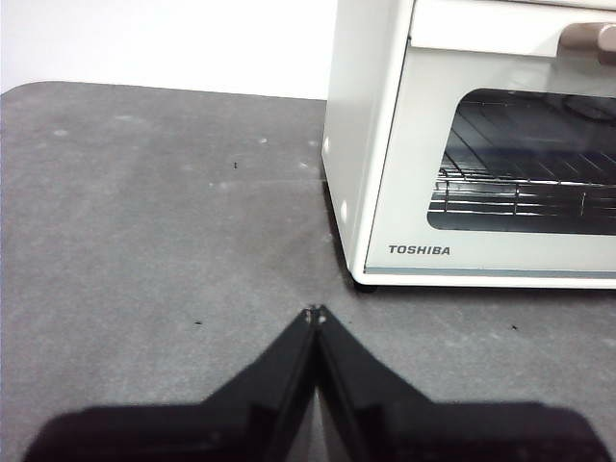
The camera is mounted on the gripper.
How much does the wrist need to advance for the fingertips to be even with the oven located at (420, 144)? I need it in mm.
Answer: About 129 millimeters along the axis.
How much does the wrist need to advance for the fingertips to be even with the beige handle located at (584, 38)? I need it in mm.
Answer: About 109 millimeters along the axis.
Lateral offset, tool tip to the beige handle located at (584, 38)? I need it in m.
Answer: Looks like 0.120 meters right.
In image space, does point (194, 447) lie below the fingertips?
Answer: Yes.
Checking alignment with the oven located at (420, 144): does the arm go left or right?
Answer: Right, that's it.
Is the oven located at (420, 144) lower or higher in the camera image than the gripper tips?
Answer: In the camera image, the oven located at (420, 144) appears higher than the gripper tips.
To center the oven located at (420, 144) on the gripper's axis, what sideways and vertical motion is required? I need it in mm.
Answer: Move the gripper 55 millimeters right and 33 millimeters up.
